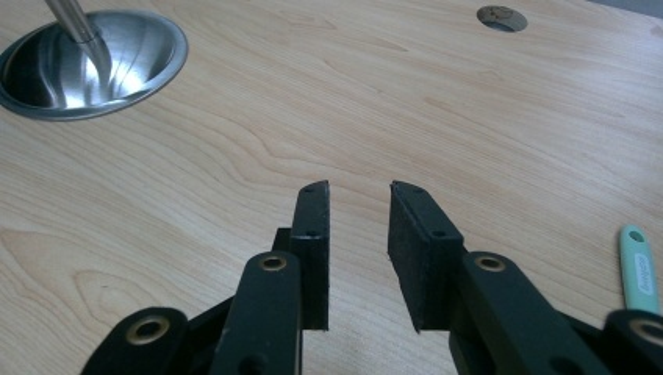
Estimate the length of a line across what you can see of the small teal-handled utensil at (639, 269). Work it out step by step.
True size ≈ 1.6 cm
Opposite edges: (622, 271), (653, 268)
Size in the image = √((653 − 622)² + (271 − 268)²) = 31 px
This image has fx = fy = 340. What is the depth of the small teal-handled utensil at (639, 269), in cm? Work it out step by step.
Depth = focal length × true size / size in the image = 340 × 1.6 / 31 = 17.5 cm
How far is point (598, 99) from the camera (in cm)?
27.1
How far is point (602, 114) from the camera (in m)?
0.261
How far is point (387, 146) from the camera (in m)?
0.235
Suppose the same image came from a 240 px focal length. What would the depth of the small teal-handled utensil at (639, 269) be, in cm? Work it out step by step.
Depth = focal length × true size / size in the image = 240 × 1.6 / 31 = 12.4 cm
